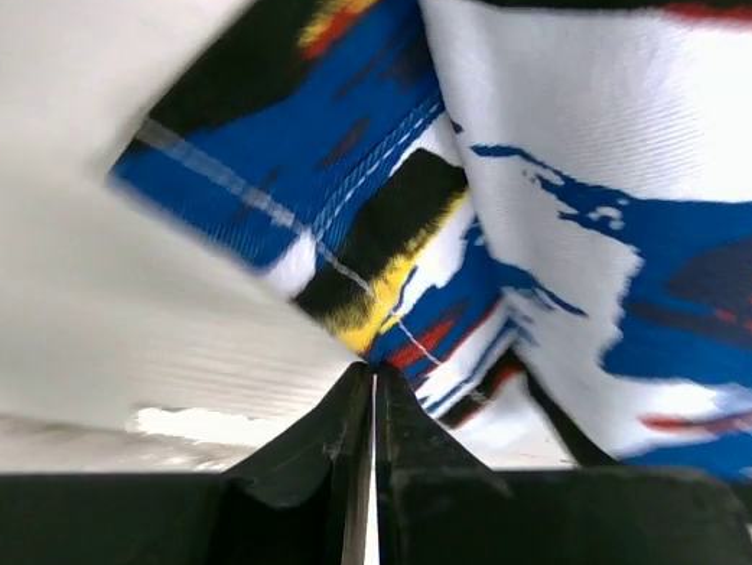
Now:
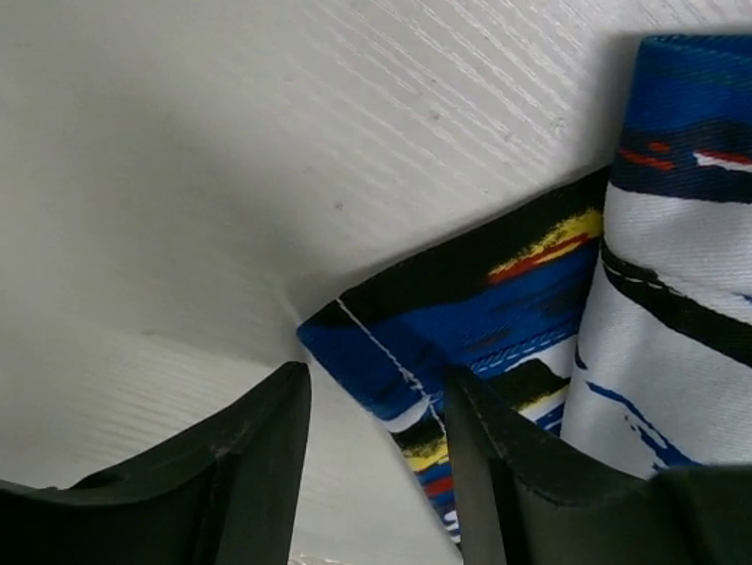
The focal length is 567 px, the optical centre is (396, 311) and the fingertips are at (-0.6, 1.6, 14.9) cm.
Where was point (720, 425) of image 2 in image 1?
[603, 118]
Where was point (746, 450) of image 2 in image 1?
[642, 139]
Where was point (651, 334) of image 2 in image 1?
[496, 34]
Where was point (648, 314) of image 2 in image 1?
[480, 6]
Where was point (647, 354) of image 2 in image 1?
[505, 66]
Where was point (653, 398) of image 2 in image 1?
[532, 122]
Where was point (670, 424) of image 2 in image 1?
[558, 147]
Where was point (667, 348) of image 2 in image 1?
[519, 44]
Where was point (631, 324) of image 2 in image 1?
[470, 33]
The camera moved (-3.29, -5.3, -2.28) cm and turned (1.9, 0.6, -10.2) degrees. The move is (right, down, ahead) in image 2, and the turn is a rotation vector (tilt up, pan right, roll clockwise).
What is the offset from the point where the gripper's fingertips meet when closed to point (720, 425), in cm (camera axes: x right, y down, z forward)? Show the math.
In image 1: (603, 118)
Lens distortion: small
Corrected for the turn = (603, 118) rotated by (-1.9, -0.6, 10.2) degrees = (623, 178)
Disparity in y = 178 - 425 = -247 px
Pixels from centre = 178 - 311 = -133 px
Depth = (focal length * move down - pixels from centre * move ahead) / disparity = (567 * (-5.3) - (-133) * (-2.28)) / (-247) = (-3005.1 - 303.24) / (-247) = -3308.34 / (-247) = 13.4 cm
Right of the camera = (x - centre x) * depth / focal length = (720 - 396) * 13.4 / 567 = 7.7 cm
Down from the camera = (y - centre y) * depth / focal length = (425 - 311) * 13.4 / 567 = 2.7 cm
From the fingertips = (right, down, depth) - fingertips = (7.7, 2.7, 13.4) - (-0.6, 1.6, 14.9) = (8.3, 1.1, -1.5) cm
Would closing now pinch that exact spot? no
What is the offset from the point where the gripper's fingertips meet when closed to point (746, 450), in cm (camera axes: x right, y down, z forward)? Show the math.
In image 1: (642, 139)
Lens distortion: small
Corrected for the turn = (642, 139) rotated by (-1.9, -0.6, 10.2) degrees = (658, 205)
Disparity in y = 205 - 450 = -245 px
Pixels from centre = 205 - 311 = -106 px
Depth = (focal length * move down - pixels from centre * move ahead) / disparity = (567 * (-5.3) - (-106) * (-2.28)) / (-245) = (-3005.1 - 241.68) / (-245) = -3246.78 / (-245) = 13.3 cm
Right of the camera = (x - centre x) * depth / focal length = (746 - 396) * 13.3 / 567 = 8.2 cm
Down from the camera = (y - centre y) * depth / focal length = (450 - 311) * 13.3 / 567 = 3.3 cm
From the fingertips = (right, down, depth) - fingertips = (8.2, 3.3, 13.3) - (-0.6, 1.6, 14.9) = (8.8, 1.7, -1.6) cm
Would closing now pinch that exact spot? no
